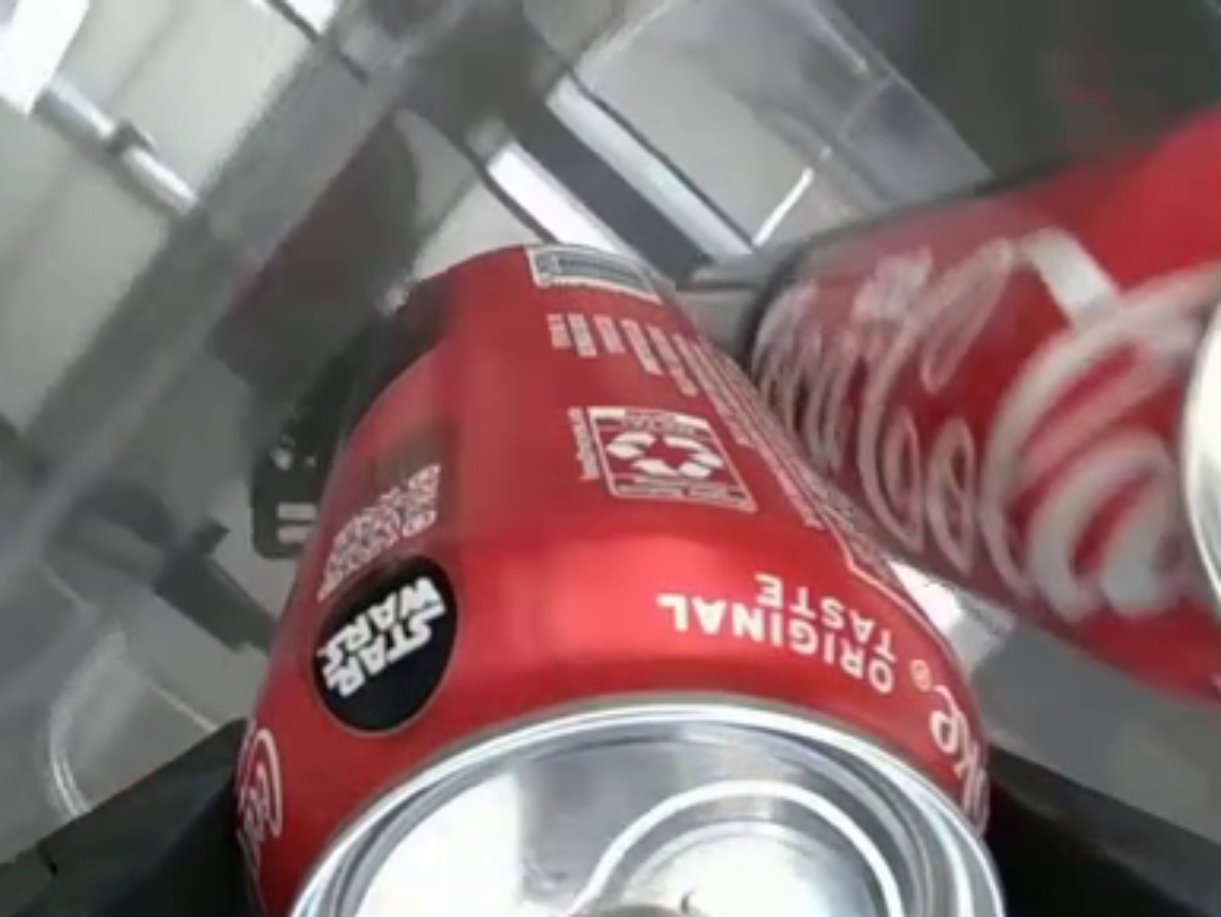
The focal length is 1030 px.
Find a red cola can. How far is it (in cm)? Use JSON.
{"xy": [591, 636], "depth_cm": 6.6}
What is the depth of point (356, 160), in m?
0.198
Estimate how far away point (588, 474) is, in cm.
7.8
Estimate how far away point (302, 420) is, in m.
0.209
